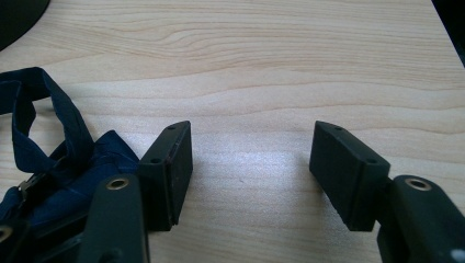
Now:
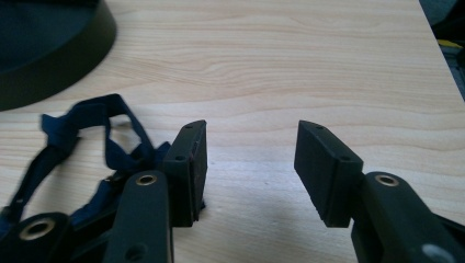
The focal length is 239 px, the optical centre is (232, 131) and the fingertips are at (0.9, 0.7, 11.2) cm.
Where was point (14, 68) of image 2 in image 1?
out of view
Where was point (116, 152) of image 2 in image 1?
[31, 151]
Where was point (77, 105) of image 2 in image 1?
out of view
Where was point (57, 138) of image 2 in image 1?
out of view
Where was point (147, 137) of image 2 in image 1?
[86, 125]
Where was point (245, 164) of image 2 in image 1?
[215, 157]
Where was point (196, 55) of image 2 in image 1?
[155, 21]
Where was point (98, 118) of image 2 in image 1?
[8, 102]
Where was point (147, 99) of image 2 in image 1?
[89, 75]
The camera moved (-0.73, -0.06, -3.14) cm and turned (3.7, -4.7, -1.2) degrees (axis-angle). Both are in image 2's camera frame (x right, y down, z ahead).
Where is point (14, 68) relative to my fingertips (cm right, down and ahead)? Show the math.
Match in image 1: out of view, so can't triangulate
Estimated depth ≈ 15.6 cm
Right of the camera = (x - centre x) × depth / focal length = (14 - 232) × 15.6 / 239 = -14.2 cm
Down from the camera = (y - centre y) × depth / focal length = (68 - 131) × 15.6 / 239 = -4.1 cm
Offset = (right, down, depth) - fingertips = (-14.2, -4.1, 15.6) - (0.9, 0.7, 11.2) = (-15.1, -4.8, 4.4) cm
Between the fingers? no
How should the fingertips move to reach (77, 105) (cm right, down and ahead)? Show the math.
Match in image 1: out of view, so can't triangulate
Estimated depth ≈ 14.2 cm
Right of the camera = (x - centre x) × depth / focal length = (77 - 232) × 14.2 / 239 = -9.2 cm
Down from the camera = (y - centre y) × depth / focal length = (105 - 131) × 14.2 / 239 = -1.5 cm
Offset = (right, down, depth) - fingertips = (-9.2, -1.5, 14.2) - (0.9, 0.7, 11.2) = (-10.1, -2.2, 3.0) cm
Between the fingers? no
